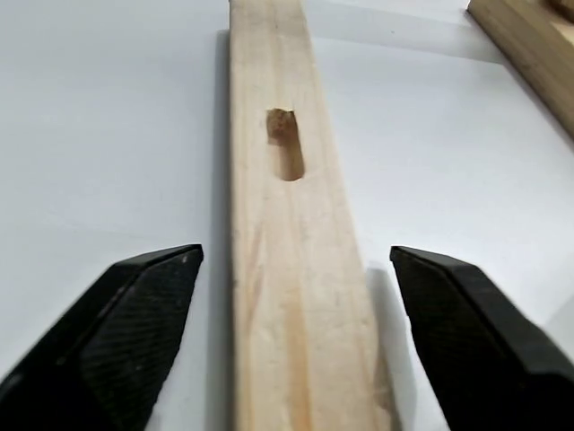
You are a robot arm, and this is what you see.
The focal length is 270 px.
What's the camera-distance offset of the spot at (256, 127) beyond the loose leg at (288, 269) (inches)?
0.8 inches
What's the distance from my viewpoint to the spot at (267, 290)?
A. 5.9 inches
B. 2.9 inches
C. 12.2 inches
B
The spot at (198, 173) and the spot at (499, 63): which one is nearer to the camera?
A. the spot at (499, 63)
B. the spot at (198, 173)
B
